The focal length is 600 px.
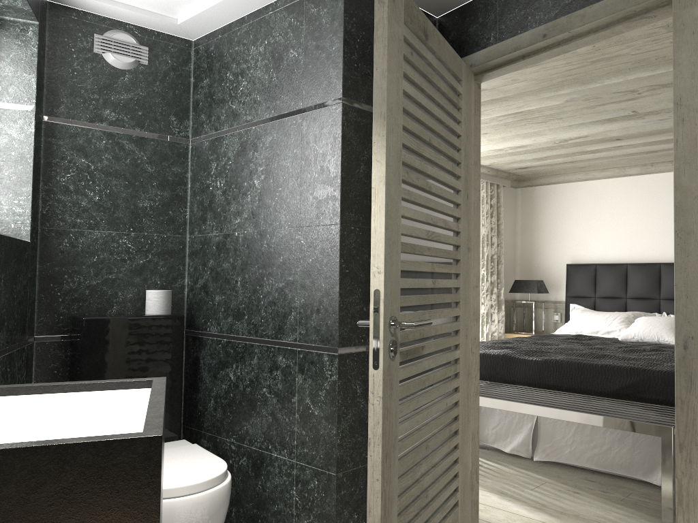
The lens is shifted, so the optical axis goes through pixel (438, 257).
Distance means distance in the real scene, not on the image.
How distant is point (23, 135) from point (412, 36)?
2.00 metres

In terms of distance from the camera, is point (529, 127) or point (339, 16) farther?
point (529, 127)

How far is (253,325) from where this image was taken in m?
3.04

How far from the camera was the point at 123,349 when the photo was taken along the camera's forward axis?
3.04 meters

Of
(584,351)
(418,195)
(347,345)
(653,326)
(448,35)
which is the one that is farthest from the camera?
(653,326)

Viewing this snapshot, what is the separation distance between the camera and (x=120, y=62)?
3256 millimetres

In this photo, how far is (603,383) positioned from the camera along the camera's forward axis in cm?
434

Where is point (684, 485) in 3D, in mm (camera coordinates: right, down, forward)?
(852, 793, 2068)

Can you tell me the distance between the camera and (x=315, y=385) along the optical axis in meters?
2.72

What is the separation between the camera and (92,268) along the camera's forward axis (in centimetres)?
317

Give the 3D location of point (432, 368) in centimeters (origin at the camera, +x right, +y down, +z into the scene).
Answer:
(-2, 47, 250)

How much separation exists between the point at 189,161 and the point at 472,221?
1.77 m

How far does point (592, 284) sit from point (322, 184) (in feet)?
17.4

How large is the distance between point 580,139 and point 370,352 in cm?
442

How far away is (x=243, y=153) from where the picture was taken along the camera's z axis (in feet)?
10.4

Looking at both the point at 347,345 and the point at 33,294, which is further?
the point at 33,294

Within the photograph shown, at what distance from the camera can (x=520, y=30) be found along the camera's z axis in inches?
108

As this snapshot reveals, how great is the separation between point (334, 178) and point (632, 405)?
2590 mm

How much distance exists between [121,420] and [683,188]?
79.3 inches

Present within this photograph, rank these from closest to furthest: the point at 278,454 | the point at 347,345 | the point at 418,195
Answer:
the point at 418,195 < the point at 347,345 < the point at 278,454

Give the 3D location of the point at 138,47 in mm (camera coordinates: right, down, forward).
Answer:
(-1674, -1174, 3330)

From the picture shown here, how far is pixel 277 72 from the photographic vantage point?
9.84 ft

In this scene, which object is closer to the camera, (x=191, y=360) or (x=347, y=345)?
(x=347, y=345)
